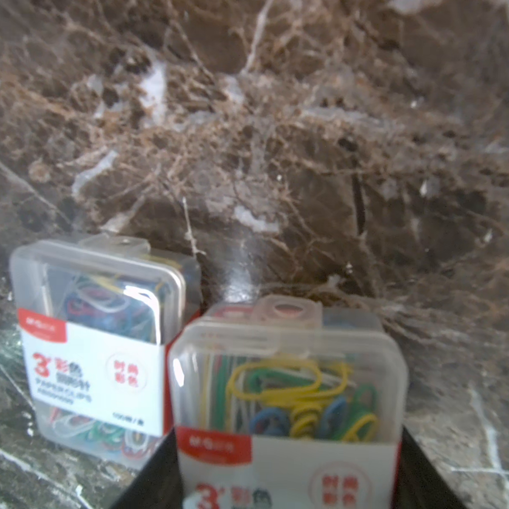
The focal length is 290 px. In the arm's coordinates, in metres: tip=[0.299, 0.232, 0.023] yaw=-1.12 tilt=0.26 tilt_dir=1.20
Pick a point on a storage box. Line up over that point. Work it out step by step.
Storage box: pixel (300, 419)
Going straight down, the gripper lands at: (293, 388)
Offset right in the image ≈ 0.008 m
Offset up in the image ≈ 0.027 m (measured in the arm's xy plane; from this camera angle, the point appears below the landing spot)
Image right, in the arm's axes = (cos(yaw), sin(yaw)) = (cos(-1.12), sin(-1.12)) = (0.436, -0.900)
Image up, in the arm's axes = (-sin(yaw), cos(yaw)) = (0.900, 0.436)
Move = offset right × image right + offset up × image up = 0.008 × (0.436, -0.900) + 0.027 × (0.900, 0.436) = (0.028, 0.005) m
Target = tip + move = (0.299, 0.232) + (0.028, 0.005) = (0.327, 0.237) m
Length of the move = √(0.028² + 0.005²) = 0.028 m
Lined up before the move (within 0.02 m)? 0.028 ≥ 0.02, so no
